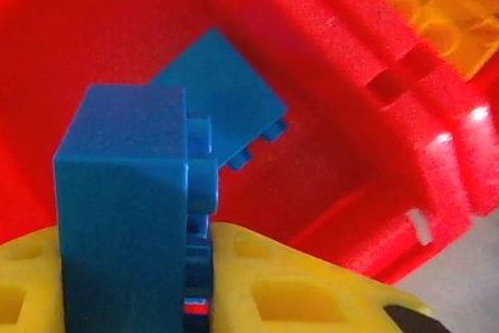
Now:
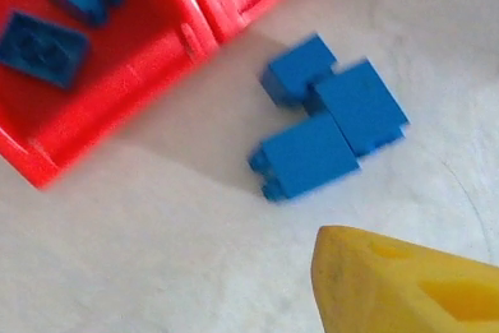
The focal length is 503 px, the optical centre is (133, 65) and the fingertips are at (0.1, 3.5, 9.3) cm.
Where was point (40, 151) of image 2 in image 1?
out of view
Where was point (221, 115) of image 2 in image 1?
[447, 294]
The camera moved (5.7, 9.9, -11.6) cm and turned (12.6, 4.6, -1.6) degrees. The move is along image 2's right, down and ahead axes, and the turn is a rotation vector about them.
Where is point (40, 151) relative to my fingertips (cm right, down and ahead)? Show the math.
Match in image 1: out of view, so can't triangulate
Depth ≈ 24.5 cm
Right of the camera = (x − centre x) × depth / focal length = (40 − 133) × 24.5 / 503 = -4.5 cm
Down from the camera = (y − centre y) × depth / focal length = (151 − 65) × 24.5 / 503 = 4.2 cm
Offset = (right, down, depth) − fingertips = (-4.5, 4.2, 24.5) − (0.1, 3.5, 9.3) = (-4.6, 0.7, 15.2) cm
Between the fingers? no
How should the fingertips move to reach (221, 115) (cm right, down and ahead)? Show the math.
Match in image 1: (447, 294)
Lens distortion: small
Without the rotation = (447, 294) rotated by (-12.6, -4.6, 1.6) degrees = (423, 438)
Parallax in y = 438 − 115 = 323 px
Pixels from centre = 438 − 65 = 373 px
Depth = (focal length × move down − pixels from centre × move ahead) / parallax = (503 × 9.9 − 373 × (-11.6)) / 323 = (4979.7 − (-4326.8)) / 323 = 9306.5 / 323 = 28.8 cm
Right of the camera = (x − centre x) × depth / focal length = (221 − 133) × 28.8 / 503 = 5.0 cm
Down from the camera = (y − centre y) × depth / focal length = (115 − 65) × 28.8 / 503 = 2.9 cm
Offset = (right, down, depth) − fingertips = (5.0, 2.9, 28.8) − (0.1, 3.5, 9.3) = (4.9, -0.6, 19.5) cm
Between the fingers? no
